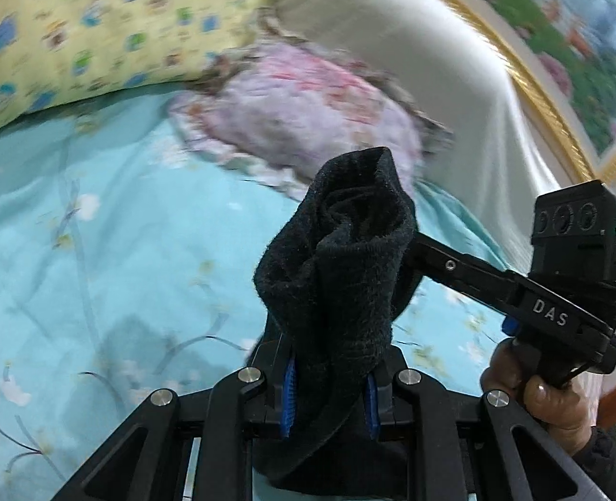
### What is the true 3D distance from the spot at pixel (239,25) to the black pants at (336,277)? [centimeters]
around 48.7 centimeters

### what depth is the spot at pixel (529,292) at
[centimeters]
around 10.1 centimeters

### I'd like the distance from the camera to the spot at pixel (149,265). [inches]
around 9.6 inches

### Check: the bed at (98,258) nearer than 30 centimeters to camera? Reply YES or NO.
YES

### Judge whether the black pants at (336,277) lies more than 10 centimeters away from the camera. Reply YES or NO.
NO

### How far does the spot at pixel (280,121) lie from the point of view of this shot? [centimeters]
around 39.6 centimeters

